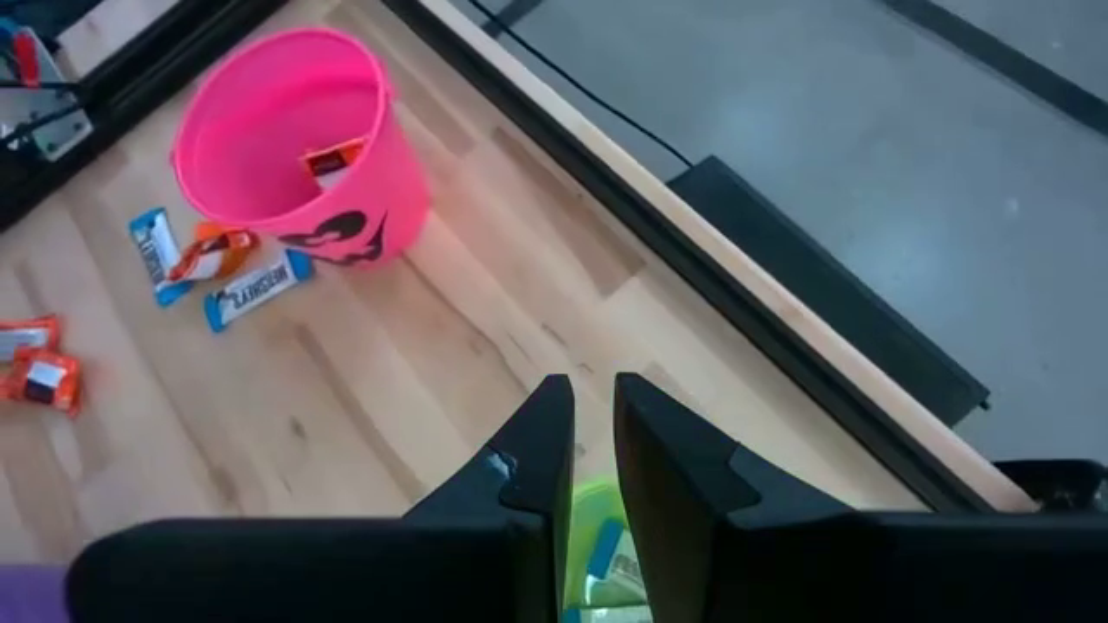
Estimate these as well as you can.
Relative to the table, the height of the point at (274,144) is 0.055 meters.
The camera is 0.374 meters above the table.
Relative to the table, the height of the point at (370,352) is 0.000 meters.
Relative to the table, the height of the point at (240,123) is 0.084 meters.
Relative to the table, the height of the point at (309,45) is 0.106 meters.
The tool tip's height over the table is 0.264 meters.
